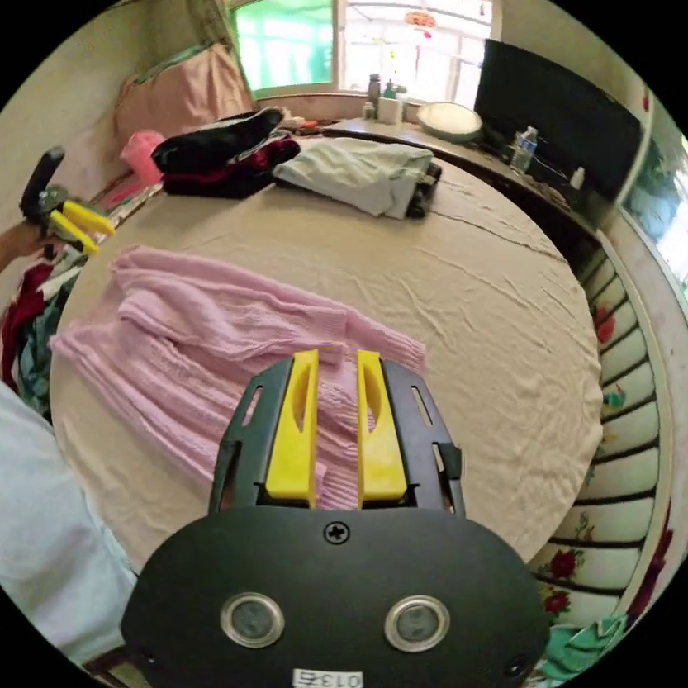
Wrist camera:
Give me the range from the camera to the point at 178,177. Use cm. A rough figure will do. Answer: 43 cm.
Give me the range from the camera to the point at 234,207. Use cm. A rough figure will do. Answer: 42 cm.
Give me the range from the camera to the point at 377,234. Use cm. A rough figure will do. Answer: 38 cm.
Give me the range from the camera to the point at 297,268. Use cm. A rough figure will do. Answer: 33 cm.
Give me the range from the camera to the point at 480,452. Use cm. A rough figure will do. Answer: 22 cm.
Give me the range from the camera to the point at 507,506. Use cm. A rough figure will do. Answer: 18 cm.
